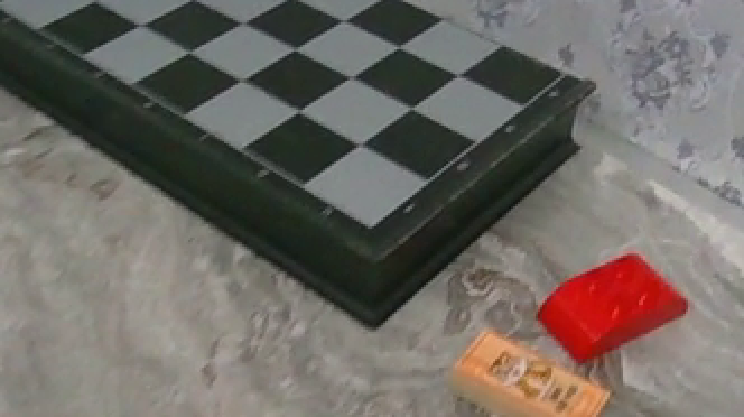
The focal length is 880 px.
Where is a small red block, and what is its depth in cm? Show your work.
Pixel: (617, 301)
Edges: (552, 334), (664, 278)
Span in pixels = √((664 - 552)² + (334 - 278)²) = 125 px
Physical span ≈ 5.8 cm
Depth = focal length · physical span / span in pixels = 880 · 5.8 / 125 = 40.8 cm
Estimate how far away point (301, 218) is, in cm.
38.7
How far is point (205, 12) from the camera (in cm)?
49.4
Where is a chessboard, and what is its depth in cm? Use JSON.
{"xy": [337, 126], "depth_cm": 42.6}
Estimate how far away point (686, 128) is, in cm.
48.4
